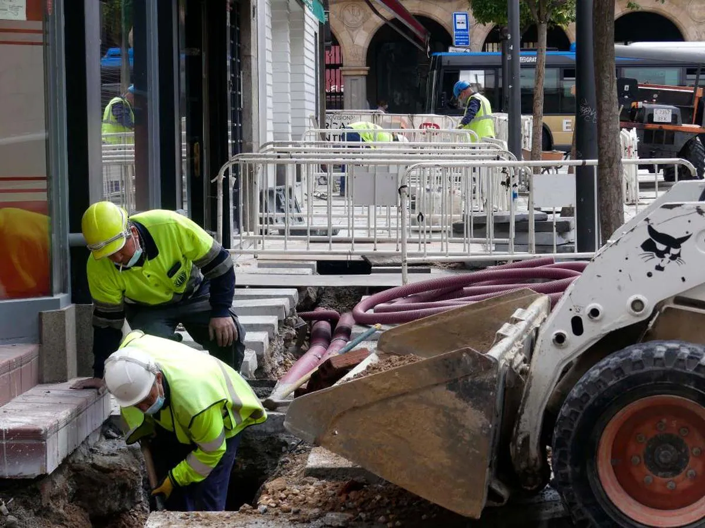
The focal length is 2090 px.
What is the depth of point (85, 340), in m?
11.01
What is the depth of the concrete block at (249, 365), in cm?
1313.3
